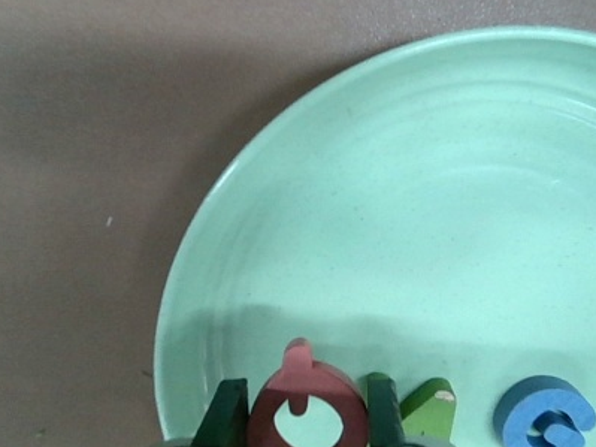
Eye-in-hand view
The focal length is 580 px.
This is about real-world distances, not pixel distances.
Input: need distance the spot at pixel (377, 349) to the spot at pixel (317, 130)
No need to be exact.
Output: Somewhere around 8 cm.
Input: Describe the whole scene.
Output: A pale green plate sits on a brownish surface and runs out of view on the right and at the bottom. Dark gripper fingers at the bottom edge are on either side of a red letter-shaped piece with a hole in it. A green piece and a blue curled piece are also by the bottom edge, over the plate.
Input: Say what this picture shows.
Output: A gripper's dark fingers are around a red letter-shaped piece over a pale green plate, with green and blue pieces nearby.
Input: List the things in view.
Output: A pale green plate, red, green and blue letter-like pieces, dark gripper fingers and a brownish surface.
Input: What depth would a depth sensor at the camera report for the spot at pixel (336, 401)? No need to be exact.
Output: Depth: 15 cm.
Input: Compute the norm of the vector from the spot at pixel (475, 45) to the pale green plate at (490, 198). No need to be exact.
Output: They're about 5 cm apart.
Input: How far apart, point to point, are the spot at pixel (336, 401) and the spot at pixel (281, 90)? No need to be exact.
Output: Just about 9 cm.
